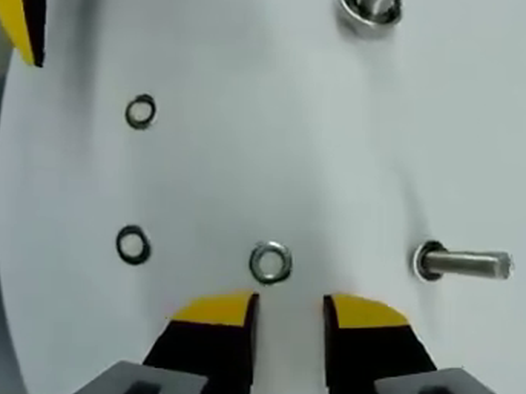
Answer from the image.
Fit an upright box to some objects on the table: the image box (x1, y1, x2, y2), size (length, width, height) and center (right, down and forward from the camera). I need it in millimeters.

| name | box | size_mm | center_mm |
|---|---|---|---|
| silver metal bolt | [413, 241, 512, 281] | [17, 13, 61] | [72, 28, 109] |

